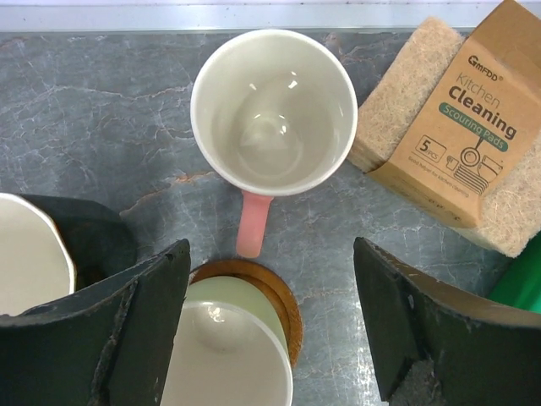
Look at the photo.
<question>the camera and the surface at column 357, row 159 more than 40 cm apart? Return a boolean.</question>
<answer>false</answer>
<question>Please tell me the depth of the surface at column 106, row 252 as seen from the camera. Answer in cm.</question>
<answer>19.6 cm</answer>
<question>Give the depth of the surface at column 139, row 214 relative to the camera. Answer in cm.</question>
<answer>26.3 cm</answer>
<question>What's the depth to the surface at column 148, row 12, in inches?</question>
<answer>10.7 in</answer>
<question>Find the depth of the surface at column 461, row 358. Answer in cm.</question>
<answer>6.3 cm</answer>
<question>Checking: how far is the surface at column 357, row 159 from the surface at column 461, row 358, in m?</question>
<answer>0.198 m</answer>
